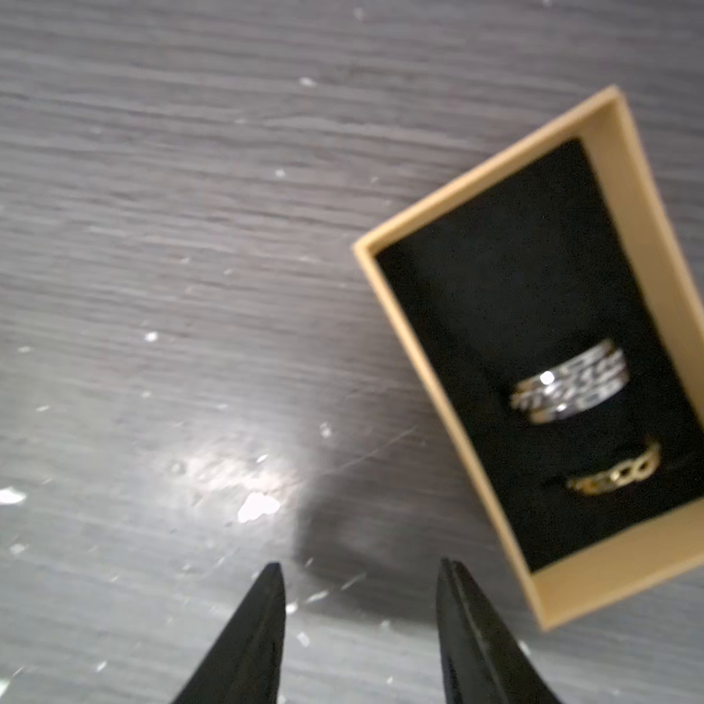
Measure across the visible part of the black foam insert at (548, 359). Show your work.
Physical span ≈ 8.2 cm
Edge pixels: (476, 196), (624, 529)
Span in the image = √((624 - 476)² + (529 - 196)²) = 364 px
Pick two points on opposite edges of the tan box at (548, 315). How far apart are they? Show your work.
Physical span ≈ 9.4 cm
Edge pixels: (484, 162), (661, 581)
Span in the image = √((661 - 484)² + (581 - 162)²) = 455 px
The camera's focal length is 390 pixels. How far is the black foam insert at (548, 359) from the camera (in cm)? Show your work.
Depth = focal length × physical span / span in the image = 390 × 8.2 / 364 = 8.8 cm
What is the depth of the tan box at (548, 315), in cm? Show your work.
Depth = focal length × physical span / span in the image = 390 × 9.4 / 455 = 8.1 cm
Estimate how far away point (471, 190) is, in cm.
8.6
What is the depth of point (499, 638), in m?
0.068
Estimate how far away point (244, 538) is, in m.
0.107
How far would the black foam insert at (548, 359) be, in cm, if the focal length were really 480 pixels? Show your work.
Depth = focal length × physical span / span in the image = 480 × 8.2 / 364 = 10.8 cm
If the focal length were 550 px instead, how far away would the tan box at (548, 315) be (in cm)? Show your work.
Depth = focal length × physical span / span in the image = 550 × 9.4 / 455 = 11.4 cm
